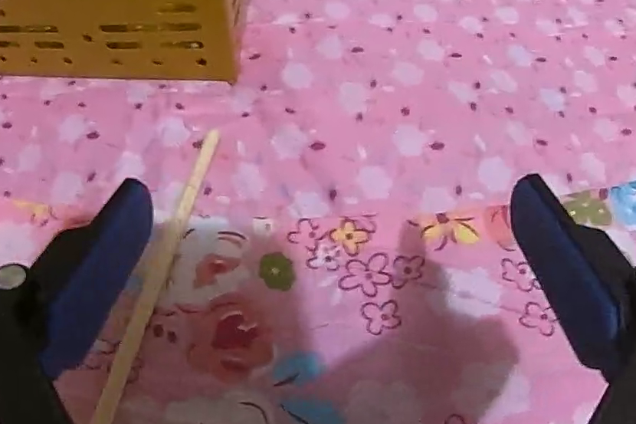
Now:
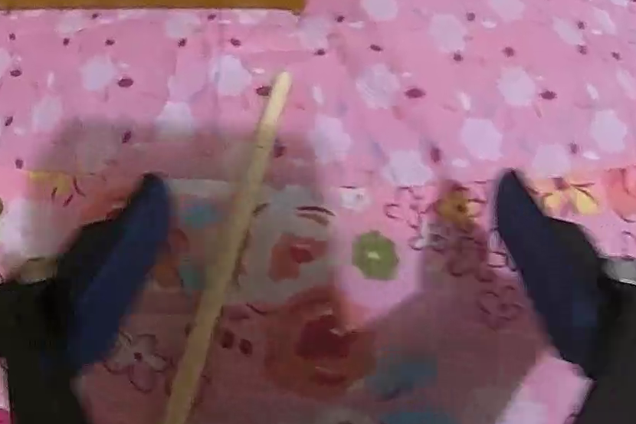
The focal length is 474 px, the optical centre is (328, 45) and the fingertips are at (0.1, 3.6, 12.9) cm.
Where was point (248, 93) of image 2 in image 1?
[186, 145]
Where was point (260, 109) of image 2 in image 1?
[193, 158]
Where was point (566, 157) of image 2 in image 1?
[451, 197]
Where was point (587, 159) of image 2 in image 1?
[472, 198]
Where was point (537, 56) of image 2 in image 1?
[431, 114]
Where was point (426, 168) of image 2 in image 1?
[324, 204]
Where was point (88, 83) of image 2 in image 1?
[63, 136]
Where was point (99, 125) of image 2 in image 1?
[70, 167]
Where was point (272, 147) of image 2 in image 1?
[201, 187]
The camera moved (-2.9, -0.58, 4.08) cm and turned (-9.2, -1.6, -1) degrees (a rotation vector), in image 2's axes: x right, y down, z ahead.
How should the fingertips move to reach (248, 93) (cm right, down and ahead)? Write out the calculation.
Match in image 1: (186, 145)
Lens distortion: too large to triangulate
Estimated depth ≈ 16.1 cm
Right of the camera = (x − centre x) × depth / focal length = (248 − 328) × 16.1 / 474 = -2.7 cm
Down from the camera = (y − centre y) × depth / focal length = (93 − 45) × 16.1 / 474 = 1.6 cm
Offset = (right, down, depth) − fingertips = (-2.7, 1.6, 16.1) − (0.1, 3.6, 12.9) = (-2.8, -2.0, 3.2) cm
Would the fingertips close on that exact spot? no
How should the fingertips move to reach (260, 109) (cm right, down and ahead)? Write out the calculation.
Match in image 1: (193, 158)
Lens distortion: too large to triangulate
Estimated depth ≈ 15.7 cm
Right of the camera = (x − centre x) × depth / focal length = (260 − 328) × 15.7 / 474 = -2.3 cm
Down from the camera = (y − centre y) × depth / focal length = (109 − 45) × 15.7 / 474 = 2.1 cm
Offset = (right, down, depth) − fingertips = (-2.3, 2.1, 15.7) − (0.1, 3.6, 12.9) = (-2.4, -1.5, 2.8) cm
Would the fingertips close on that exact spot? no
